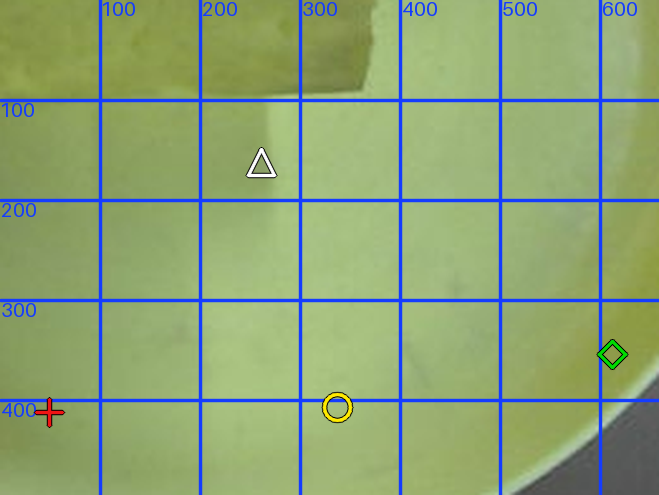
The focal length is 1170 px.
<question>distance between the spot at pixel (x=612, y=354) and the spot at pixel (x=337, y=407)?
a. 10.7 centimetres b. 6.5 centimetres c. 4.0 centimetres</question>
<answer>c.</answer>
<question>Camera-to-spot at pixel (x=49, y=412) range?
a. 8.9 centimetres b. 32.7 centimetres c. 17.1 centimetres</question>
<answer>c.</answer>
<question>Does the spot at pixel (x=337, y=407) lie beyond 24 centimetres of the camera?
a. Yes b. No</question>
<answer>b.</answer>
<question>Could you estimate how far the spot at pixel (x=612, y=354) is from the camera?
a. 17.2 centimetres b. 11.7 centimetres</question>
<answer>a.</answer>
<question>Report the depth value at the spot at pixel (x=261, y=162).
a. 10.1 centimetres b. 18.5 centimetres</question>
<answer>b.</answer>
